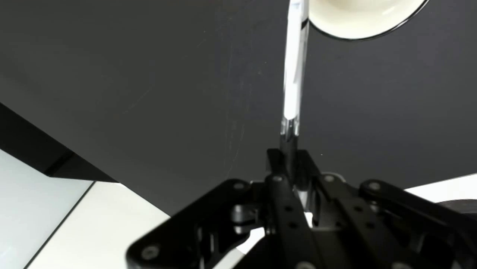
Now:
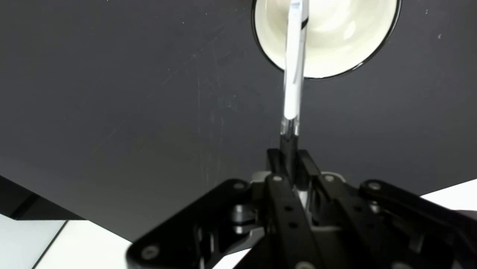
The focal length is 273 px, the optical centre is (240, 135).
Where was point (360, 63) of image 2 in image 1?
[400, 23]
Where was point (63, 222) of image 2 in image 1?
[92, 182]
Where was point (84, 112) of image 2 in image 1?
[120, 71]
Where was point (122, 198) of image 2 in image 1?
[149, 160]
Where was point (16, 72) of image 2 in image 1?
[62, 27]
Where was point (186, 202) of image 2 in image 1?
[208, 169]
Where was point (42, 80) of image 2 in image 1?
[85, 37]
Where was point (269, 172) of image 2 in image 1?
on the gripper
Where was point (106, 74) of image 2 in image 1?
[144, 33]
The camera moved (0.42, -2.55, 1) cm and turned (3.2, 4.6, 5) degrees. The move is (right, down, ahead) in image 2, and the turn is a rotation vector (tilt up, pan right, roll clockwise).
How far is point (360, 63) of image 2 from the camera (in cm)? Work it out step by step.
Match in image 1: (400, 23)
Lens distortion: small
Corrected for the turn = (400, 23) rotated by (-3.2, -4.6, -5) degrees = (360, 33)
Parallax in y = 33 − 63 = -30 px
Pixels from centre = 33 − 135 = -102 px
Depth = (focal length × move down − pixels from centre × move ahead) / parallax = (273 × (-2.55) − (-102) × 1) / (-30) = (-696.15 − (-102)) / (-30) = -594.15 / (-30) = 19.8 cm
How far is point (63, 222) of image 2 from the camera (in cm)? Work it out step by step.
Match in image 1: (92, 182)
Lens distortion: small
Corrected for the turn = (92, 182) rotated by (-3.2, -4.6, -5) degrees = (66, 215)
Parallax in y = 215 − 222 = -7 px, too small to triangulate
Estimated depth ≈ 128.9 cm
